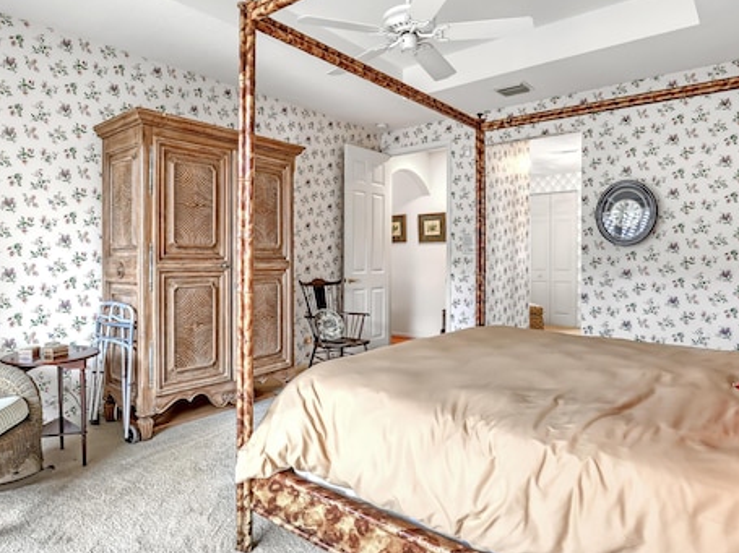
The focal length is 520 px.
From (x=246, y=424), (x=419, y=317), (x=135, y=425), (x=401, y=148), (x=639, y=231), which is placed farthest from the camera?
(x=419, y=317)

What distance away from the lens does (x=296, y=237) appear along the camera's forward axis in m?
4.95

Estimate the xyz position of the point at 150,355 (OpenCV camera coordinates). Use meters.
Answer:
(-1.33, 0.48, 3.05)

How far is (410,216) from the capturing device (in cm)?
736

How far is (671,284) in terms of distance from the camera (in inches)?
171

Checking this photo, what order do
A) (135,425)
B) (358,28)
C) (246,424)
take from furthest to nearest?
(135,425) → (358,28) → (246,424)

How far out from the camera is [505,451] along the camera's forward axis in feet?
4.56

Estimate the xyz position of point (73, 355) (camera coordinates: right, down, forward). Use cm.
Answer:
(-160, 43, 269)

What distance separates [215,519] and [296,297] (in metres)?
2.93

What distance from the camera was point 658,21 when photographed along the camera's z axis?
3492 millimetres

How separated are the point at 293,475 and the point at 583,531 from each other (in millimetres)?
926

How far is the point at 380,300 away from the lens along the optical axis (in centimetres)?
582

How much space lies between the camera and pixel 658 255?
438 cm

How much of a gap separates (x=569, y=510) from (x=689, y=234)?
366 cm

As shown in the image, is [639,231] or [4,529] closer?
[4,529]

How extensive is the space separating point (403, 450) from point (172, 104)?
10.9 feet

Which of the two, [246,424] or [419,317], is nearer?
[246,424]

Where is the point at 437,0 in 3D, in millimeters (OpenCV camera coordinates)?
(296, -1231, 2339)

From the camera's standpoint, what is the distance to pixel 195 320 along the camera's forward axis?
10.9 feet

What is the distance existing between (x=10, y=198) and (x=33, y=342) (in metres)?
0.90

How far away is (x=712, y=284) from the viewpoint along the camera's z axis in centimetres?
418

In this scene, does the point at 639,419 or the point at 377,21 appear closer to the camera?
the point at 639,419

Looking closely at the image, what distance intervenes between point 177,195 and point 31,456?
1.65 metres
